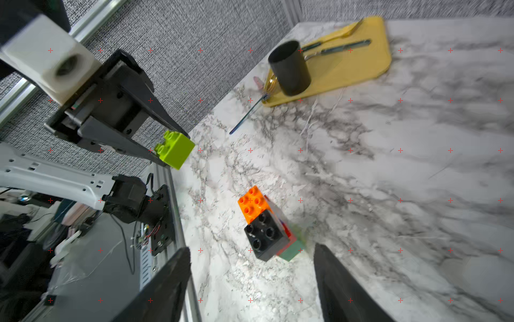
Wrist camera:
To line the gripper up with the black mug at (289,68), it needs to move 88 mm right.
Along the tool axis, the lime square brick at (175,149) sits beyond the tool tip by 100 mm.
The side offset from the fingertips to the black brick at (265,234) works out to 13 mm right.
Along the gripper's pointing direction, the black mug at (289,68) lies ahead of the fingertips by 409 mm.
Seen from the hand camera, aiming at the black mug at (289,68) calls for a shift up.
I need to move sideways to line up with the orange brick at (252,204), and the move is 1 mm right.
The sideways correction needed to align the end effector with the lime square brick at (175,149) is 77 mm left.
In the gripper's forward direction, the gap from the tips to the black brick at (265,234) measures 60 mm.
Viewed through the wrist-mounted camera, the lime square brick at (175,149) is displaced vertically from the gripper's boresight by 14 mm up.
